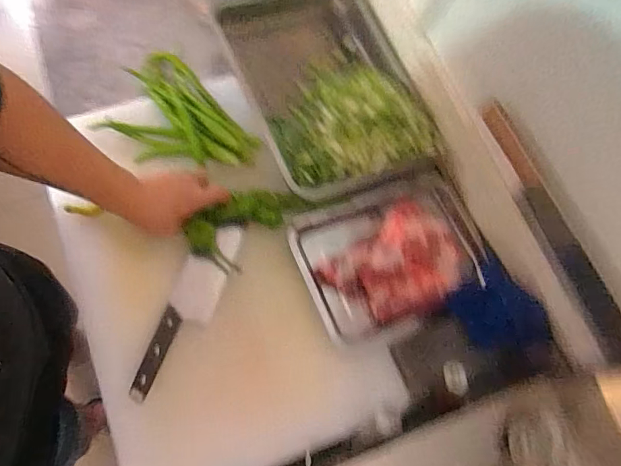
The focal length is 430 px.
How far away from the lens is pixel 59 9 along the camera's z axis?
0.742m

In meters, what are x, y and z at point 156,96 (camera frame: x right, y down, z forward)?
(-0.256, -0.227, 0.696)

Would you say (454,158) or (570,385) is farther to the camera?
(454,158)

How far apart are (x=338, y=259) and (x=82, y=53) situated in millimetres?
574

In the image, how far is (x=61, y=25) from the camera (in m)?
0.734

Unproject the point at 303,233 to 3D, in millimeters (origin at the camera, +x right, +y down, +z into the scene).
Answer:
(-13, 0, 659)

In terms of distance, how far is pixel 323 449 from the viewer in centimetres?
57.4

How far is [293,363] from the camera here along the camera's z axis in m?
0.619

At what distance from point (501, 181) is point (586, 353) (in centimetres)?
25.7

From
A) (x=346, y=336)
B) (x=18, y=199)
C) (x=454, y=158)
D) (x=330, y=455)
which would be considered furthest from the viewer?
(x=18, y=199)

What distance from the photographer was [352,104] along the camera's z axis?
2.376 ft

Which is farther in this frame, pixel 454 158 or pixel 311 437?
pixel 454 158

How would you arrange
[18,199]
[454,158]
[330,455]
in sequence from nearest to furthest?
[330,455], [454,158], [18,199]

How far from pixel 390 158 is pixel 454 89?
141 mm

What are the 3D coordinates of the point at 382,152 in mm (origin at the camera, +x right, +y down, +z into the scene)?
(114, -130, 714)

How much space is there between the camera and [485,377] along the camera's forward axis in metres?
0.636

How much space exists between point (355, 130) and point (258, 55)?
239mm

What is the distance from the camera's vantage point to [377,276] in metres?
0.624

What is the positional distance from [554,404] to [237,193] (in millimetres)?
517

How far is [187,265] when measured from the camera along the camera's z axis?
618mm

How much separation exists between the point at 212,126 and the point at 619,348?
63.3 centimetres

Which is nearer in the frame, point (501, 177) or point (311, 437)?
point (311, 437)

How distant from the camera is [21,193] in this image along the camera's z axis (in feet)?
2.755
